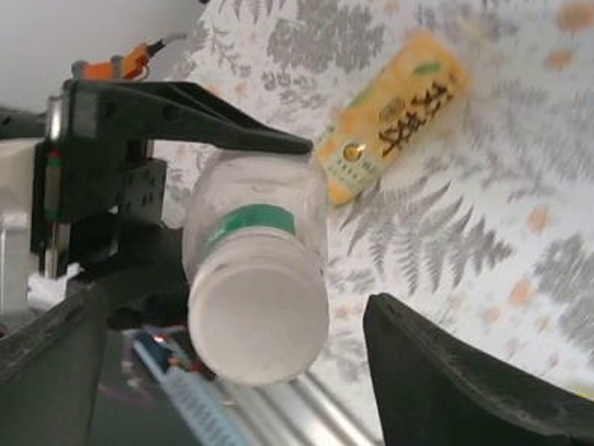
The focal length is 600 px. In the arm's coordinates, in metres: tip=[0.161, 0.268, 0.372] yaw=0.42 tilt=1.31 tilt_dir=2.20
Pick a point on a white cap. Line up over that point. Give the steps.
White cap: at (257, 300)
Going straight down, the gripper lands at: (306, 323)
Gap right in the picture ≈ -0.010 m
Gap up in the picture ≈ 0.007 m
Picture right, in the arm's axes = (cos(yaw), sin(yaw)) = (cos(0.42), sin(0.42)) = (0.913, 0.408)
Picture up, in the arm's axes = (-sin(yaw), cos(yaw)) = (-0.408, 0.913)
Move = gap right × picture right + gap up × picture up = -0.010 × (0.913, 0.408) + 0.007 × (-0.408, 0.913) = (-0.012, 0.002) m
New position = tip + move = (0.161, 0.268) + (-0.012, 0.002) = (0.149, 0.270) m
Length of the move = √((-0.012)² + 0.002²) = 0.012 m
Lined up before moving (within 0.02 m)? 0.012 < 0.02, so yes
